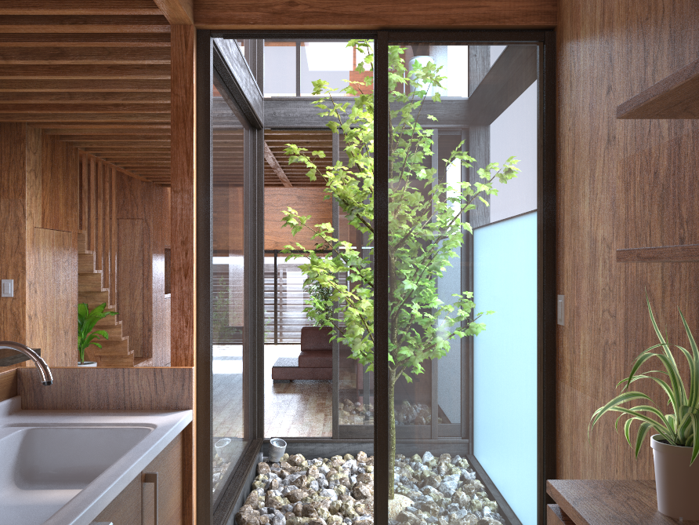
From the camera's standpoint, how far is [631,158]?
223 centimetres

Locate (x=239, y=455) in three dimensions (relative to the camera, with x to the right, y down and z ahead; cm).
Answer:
(-69, 121, 435)

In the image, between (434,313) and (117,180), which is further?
(117,180)

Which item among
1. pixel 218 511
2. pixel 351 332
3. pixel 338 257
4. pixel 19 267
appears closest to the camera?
pixel 218 511

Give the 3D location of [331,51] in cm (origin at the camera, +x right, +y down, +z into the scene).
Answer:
(-14, -154, 510)

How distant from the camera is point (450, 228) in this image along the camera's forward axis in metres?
3.02

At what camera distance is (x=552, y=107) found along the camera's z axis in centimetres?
301

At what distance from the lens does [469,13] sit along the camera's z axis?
2.99 m

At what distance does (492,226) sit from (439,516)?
128cm

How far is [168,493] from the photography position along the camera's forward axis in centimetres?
200

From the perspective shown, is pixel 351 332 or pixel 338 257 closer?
pixel 351 332

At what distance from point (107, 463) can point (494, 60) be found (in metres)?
2.22

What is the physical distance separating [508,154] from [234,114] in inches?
72.8

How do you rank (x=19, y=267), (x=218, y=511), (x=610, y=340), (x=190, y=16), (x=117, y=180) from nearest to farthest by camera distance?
(x=610, y=340), (x=190, y=16), (x=218, y=511), (x=19, y=267), (x=117, y=180)

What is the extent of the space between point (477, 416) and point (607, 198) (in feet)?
3.67

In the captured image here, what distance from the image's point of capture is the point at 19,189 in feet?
16.5

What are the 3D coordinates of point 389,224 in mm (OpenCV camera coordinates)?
(171, -166, 3016)

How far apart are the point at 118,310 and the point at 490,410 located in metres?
6.35

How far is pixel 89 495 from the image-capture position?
4.46ft

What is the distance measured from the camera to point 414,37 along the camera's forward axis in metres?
3.02

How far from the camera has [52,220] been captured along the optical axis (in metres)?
5.50

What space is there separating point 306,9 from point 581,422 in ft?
6.67

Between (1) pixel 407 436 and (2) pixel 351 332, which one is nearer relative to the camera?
(1) pixel 407 436
